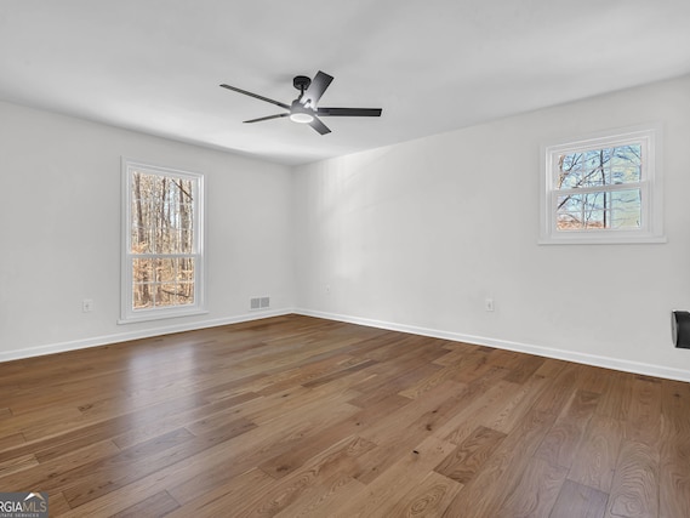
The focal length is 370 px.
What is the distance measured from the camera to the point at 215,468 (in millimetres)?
1801

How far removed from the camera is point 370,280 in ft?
16.6

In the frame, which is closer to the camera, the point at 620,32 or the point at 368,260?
the point at 620,32

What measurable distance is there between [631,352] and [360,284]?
10.2 feet

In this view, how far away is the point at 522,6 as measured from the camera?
83.2 inches

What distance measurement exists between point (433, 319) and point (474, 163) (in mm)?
1836

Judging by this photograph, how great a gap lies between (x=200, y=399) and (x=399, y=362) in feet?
5.59

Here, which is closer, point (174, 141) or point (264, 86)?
point (264, 86)

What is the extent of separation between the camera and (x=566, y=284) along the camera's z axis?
3402mm

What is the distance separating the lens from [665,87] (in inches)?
115

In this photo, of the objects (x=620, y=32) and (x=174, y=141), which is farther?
(x=174, y=141)

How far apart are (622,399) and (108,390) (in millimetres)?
3674

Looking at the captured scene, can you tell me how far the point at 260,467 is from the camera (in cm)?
181

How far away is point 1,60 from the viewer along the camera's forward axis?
2.81m

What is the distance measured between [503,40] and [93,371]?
4.07 m

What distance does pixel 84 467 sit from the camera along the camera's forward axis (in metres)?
1.82

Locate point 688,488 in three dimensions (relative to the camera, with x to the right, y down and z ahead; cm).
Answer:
(151, 101, 158)

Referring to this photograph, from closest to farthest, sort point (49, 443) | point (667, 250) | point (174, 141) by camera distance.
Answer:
point (49, 443) → point (667, 250) → point (174, 141)

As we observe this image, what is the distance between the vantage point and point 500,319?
384 centimetres

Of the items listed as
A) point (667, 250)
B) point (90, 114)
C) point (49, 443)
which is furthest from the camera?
point (90, 114)

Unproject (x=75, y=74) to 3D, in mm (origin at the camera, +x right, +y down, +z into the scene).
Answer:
(-2111, -1451, 3020)

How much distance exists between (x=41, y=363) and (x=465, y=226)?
14.3ft

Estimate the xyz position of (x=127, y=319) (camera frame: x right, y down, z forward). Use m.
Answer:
(-2.48, 0.69, 4.38)
